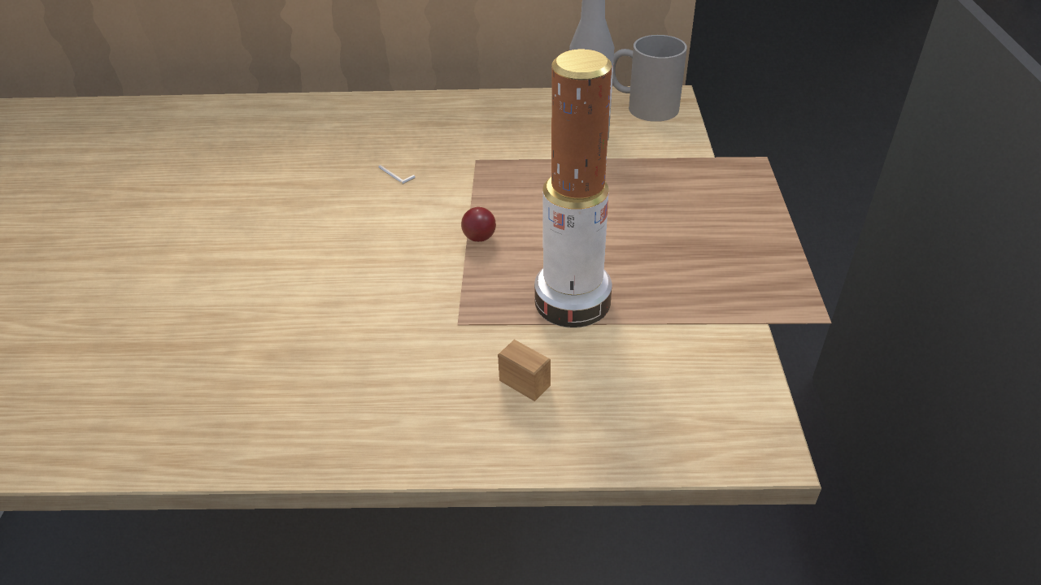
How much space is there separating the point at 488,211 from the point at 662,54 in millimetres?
427

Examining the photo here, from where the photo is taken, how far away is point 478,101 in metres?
1.243

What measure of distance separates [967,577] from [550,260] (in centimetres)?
80.3

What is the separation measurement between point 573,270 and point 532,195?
0.254m

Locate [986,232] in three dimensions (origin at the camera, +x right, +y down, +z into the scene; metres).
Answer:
(0.627, -0.081, 1.069)

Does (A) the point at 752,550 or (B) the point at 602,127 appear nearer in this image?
(B) the point at 602,127

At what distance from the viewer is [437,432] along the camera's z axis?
0.766 meters

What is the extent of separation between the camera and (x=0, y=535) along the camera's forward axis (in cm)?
150.9

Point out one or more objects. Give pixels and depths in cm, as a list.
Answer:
- mug (654, 76): 113.9 cm
- ball (478, 224): 95.0 cm

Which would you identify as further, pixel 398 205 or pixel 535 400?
pixel 398 205

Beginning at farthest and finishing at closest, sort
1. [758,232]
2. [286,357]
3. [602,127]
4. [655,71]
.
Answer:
[655,71], [758,232], [286,357], [602,127]

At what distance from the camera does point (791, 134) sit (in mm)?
2500

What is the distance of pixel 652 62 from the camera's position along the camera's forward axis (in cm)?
112.6

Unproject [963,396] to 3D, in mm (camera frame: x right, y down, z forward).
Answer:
(632, 148, 1132)

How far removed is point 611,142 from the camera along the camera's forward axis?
3.759 ft

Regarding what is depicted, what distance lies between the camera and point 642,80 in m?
1.152

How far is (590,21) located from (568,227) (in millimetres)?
376

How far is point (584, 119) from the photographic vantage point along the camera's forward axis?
0.709 metres
